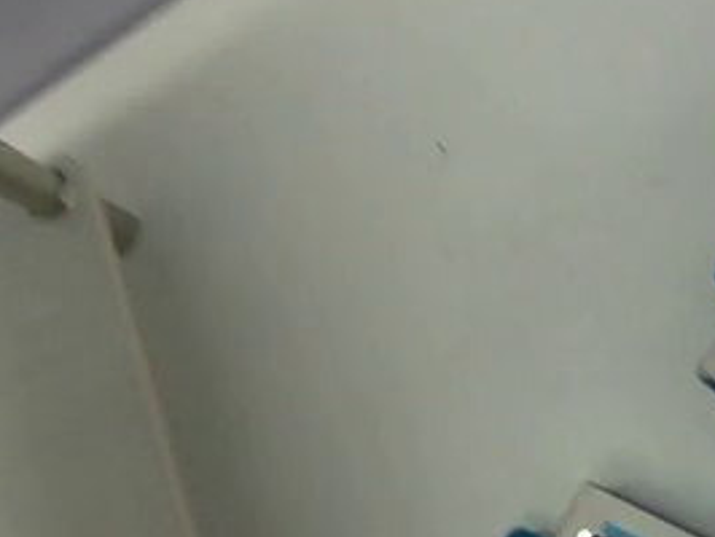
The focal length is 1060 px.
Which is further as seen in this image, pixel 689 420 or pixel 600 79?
pixel 600 79

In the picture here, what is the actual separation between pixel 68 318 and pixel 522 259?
8.77 inches

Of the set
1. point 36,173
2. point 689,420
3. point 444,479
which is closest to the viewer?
point 689,420

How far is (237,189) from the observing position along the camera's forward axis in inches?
22.83

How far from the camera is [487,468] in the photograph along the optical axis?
0.484m

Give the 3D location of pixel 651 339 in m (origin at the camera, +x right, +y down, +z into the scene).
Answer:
(0.128, 0.032, 0.472)

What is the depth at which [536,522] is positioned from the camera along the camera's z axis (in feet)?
1.538

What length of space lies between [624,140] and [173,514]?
26.7cm

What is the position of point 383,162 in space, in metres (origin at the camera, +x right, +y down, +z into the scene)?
(0.012, -0.052, 0.550)

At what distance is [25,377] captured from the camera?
522 mm

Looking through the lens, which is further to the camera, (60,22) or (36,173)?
(60,22)

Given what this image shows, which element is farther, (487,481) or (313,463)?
(313,463)

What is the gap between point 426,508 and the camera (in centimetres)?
49.0

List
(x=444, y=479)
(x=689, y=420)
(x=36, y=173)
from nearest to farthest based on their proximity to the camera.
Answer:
1. (x=689, y=420)
2. (x=444, y=479)
3. (x=36, y=173)

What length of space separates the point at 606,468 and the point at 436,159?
0.173 m

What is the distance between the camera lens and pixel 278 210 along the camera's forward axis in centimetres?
56.6

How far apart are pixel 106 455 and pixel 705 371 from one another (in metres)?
0.268

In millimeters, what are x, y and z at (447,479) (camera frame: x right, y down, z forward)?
(42, 98, 490)

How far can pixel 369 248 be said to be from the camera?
53.9cm

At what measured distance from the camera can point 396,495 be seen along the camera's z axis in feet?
1.632

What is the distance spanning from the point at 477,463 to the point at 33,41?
356 millimetres

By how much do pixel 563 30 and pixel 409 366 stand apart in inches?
6.91

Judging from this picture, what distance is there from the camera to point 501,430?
1.596 feet
